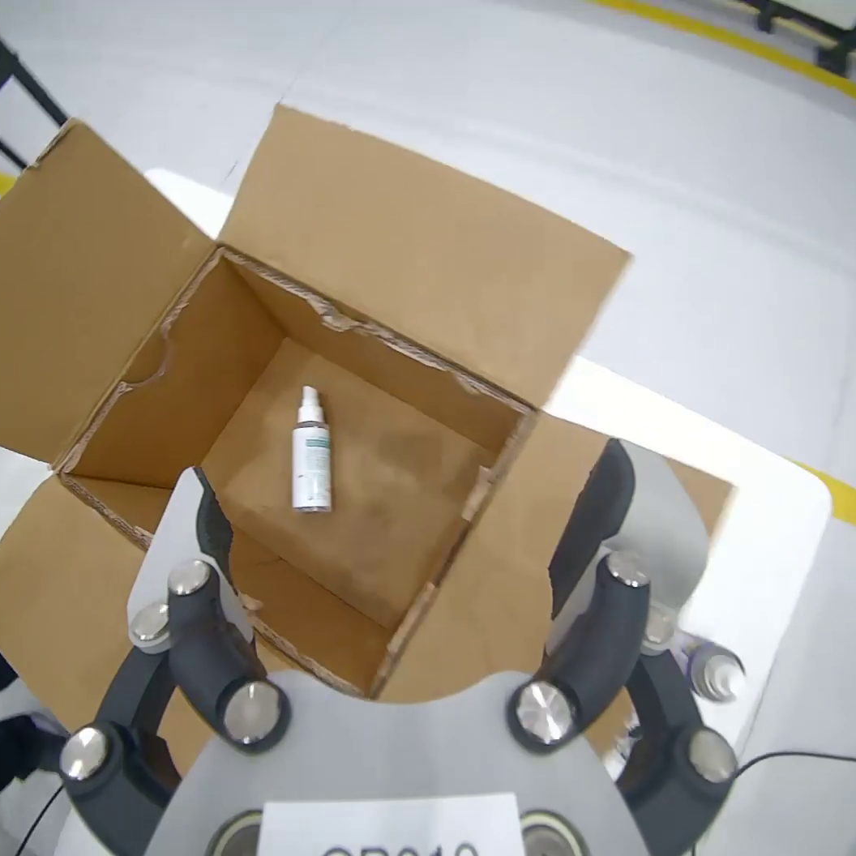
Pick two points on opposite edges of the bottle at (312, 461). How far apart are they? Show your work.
Actual size ≈ 12.8 cm
Edges: (312, 387), (312, 512)
Apparent size = 512 - 387 = 125 px
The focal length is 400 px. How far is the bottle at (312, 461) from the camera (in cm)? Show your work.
Depth = focal length · actual size / apparent size = 400 · 12.8 / 125 = 41.0 cm
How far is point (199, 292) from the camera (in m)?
0.333
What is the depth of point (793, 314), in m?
1.071
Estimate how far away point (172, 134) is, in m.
1.346
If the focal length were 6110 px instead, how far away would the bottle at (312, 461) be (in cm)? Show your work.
Depth = focal length · actual size / apparent size = 6110 · 12.8 / 125 = 625.7 cm
